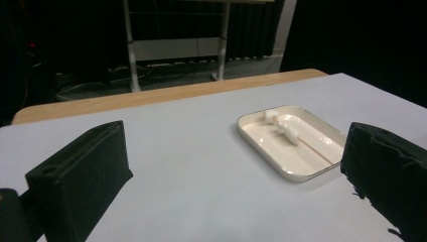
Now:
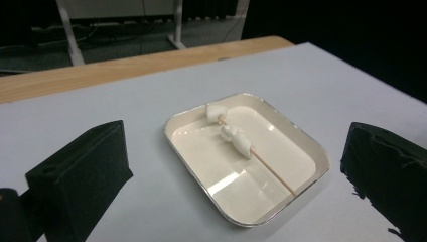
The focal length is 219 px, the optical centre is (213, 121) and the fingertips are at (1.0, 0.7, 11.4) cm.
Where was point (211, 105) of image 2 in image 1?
[268, 110]
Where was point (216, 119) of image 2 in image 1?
[271, 120]
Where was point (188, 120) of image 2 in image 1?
[252, 120]
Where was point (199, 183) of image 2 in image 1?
[266, 152]
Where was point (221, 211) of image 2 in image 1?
[279, 169]
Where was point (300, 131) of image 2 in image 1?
[335, 130]
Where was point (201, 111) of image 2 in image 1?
[260, 115]
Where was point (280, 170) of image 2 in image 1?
[321, 153]
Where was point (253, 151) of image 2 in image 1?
[300, 139]
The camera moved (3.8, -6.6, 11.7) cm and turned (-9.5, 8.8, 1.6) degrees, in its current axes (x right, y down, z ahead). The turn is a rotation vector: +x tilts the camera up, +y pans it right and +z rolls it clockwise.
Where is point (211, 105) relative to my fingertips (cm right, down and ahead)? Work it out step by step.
Same point in image 1: (268, 110)
Lens distortion: small
With the camera's turn undone = (268, 110) rotated by (9.5, -8.8, -1.6) degrees = (233, 73)
Disparity in y = 73 - 105 = -32 px
Pixels from centre = 73 - 121 = -48 px
Depth = (focal length * move down - pixels from centre * move ahead) / disparity = (219 * (-6.6) - (-48) * 11.7) / (-32) = (-1445.4 - (-561.6)) / (-32) = -883.8 / (-32) = 27.6 cm
Right of the camera = (x - centre x) * depth / focal length = (211 - 213) * 27.6 / 219 = -0.3 cm
Down from the camera = (y - centre y) * depth / focal length = (105 - 121) * 27.6 / 219 = -2.0 cm
Offset = (right, down, depth) - fingertips = (-0.3, -2.0, 27.6) - (1.0, 0.7, 11.4) = (-1.3, -2.7, 16.2) cm
Between the fingers? no
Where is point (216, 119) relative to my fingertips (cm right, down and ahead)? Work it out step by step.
Same point in image 1: (271, 120)
Lens distortion: small
With the camera's turn undone = (271, 120) rotated by (9.5, -8.8, -1.6) degrees = (236, 83)
Disparity in y = 83 - 119 = -36 px
Pixels from centre = 83 - 121 = -38 px
Depth = (focal length * move down - pixels from centre * move ahead) / disparity = (219 * (-6.6) - (-38) * 11.7) / (-36) = (-1445.4 - (-444.6)) / (-36) = -1000.8 / (-36) = 27.8 cm
Right of the camera = (x - centre x) * depth / focal length = (216 - 213) * 27.8 / 219 = 0.4 cm
Down from the camera = (y - centre y) * depth / focal length = (119 - 121) * 27.8 / 219 = -0.3 cm
Offset = (right, down, depth) - fingertips = (0.4, -0.3, 27.8) - (1.0, 0.7, 11.4) = (-0.6, -1.0, 16.4) cm
Between the fingers? no
